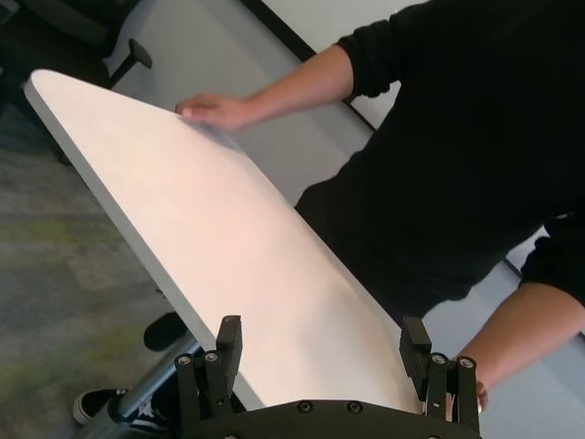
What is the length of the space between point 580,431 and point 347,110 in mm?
1203

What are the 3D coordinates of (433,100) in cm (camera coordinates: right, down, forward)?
(22.5, -19.0, 61.9)

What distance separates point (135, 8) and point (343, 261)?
62.19 inches

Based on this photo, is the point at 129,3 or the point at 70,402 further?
the point at 129,3

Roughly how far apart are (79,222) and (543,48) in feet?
5.044

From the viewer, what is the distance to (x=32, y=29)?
1396mm

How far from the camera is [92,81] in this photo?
1.443 m

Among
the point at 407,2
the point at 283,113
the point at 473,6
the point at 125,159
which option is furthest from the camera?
the point at 407,2

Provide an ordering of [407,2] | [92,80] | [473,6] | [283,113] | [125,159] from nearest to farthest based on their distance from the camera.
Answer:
[125,159]
[473,6]
[283,113]
[407,2]
[92,80]

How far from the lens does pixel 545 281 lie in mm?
533

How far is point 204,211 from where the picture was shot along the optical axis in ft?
1.520

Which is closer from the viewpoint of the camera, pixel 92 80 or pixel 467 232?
pixel 467 232

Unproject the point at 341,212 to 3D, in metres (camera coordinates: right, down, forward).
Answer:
(0.096, -0.014, 0.768)

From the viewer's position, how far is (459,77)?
0.576 meters

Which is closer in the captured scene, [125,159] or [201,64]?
[125,159]

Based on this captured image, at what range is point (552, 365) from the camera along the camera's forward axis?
3.736 ft

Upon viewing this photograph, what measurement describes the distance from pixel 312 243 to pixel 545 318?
0.350m

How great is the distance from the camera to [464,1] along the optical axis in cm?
58.6

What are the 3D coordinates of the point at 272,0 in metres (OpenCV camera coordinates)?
(-0.074, -0.807, 1.434)

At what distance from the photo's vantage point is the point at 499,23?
53.5 centimetres

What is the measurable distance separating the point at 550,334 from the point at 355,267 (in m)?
0.339

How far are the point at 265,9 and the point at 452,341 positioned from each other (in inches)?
52.57

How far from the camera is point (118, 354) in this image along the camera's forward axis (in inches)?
46.86
